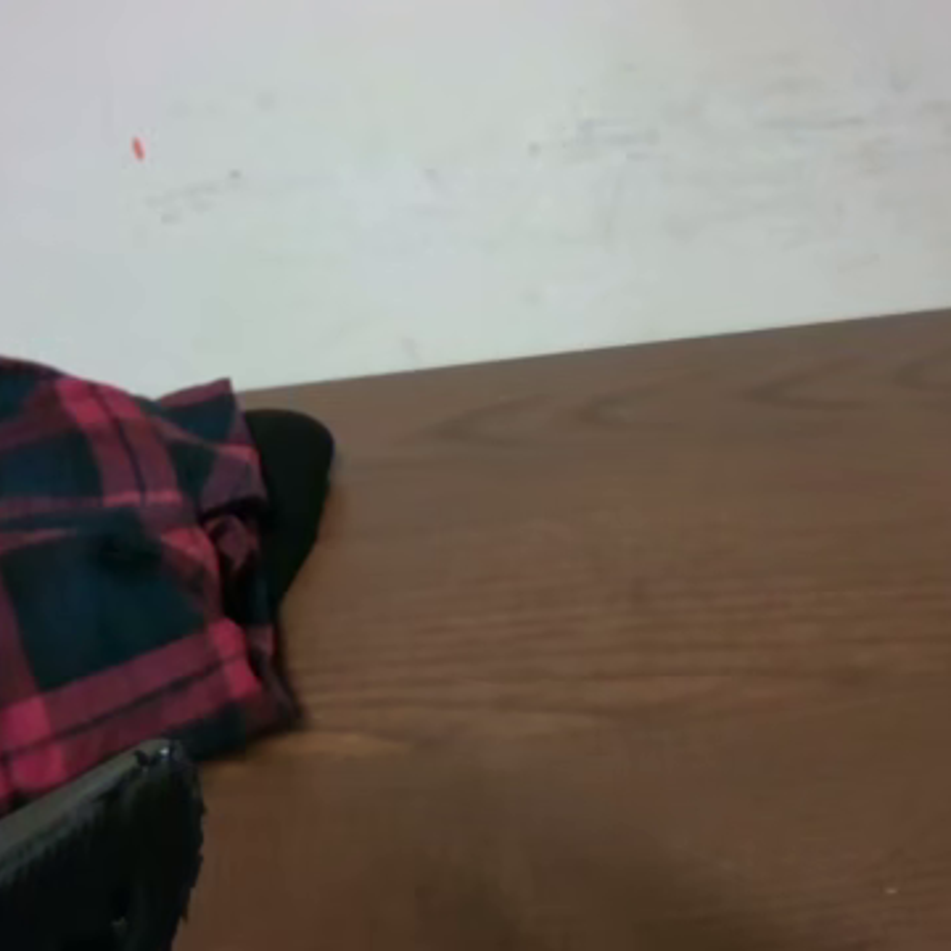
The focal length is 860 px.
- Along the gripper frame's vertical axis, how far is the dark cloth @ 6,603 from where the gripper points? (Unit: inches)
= down by 3.1
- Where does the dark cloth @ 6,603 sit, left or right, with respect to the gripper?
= left
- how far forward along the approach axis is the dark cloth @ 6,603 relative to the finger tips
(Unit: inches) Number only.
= 5.8
